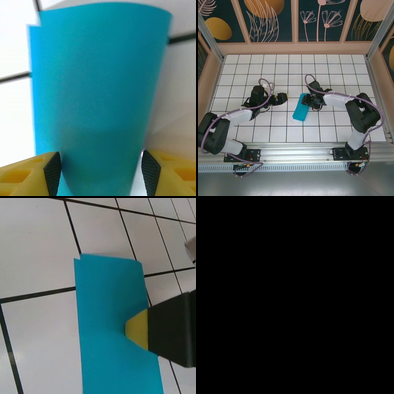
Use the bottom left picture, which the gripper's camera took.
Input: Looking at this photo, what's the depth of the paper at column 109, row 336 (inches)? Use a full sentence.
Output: The paper at column 109, row 336 sits 10.1 in from the camera.
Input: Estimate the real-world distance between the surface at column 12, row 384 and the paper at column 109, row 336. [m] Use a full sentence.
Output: The distance separating the surface at column 12, row 384 and the paper at column 109, row 336 is roughly 0.110 m.
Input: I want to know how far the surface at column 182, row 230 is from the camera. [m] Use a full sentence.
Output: The camera sees the surface at column 182, row 230 at a depth of 0.479 m.
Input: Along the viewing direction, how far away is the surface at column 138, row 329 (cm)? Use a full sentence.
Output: The depth of the surface at column 138, row 329 is 22.5 cm.
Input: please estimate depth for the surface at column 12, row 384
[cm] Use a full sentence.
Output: Along the camera's viewing axis, the surface at column 12, row 384 is 17.6 cm out.
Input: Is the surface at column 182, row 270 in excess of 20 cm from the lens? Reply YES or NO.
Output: YES
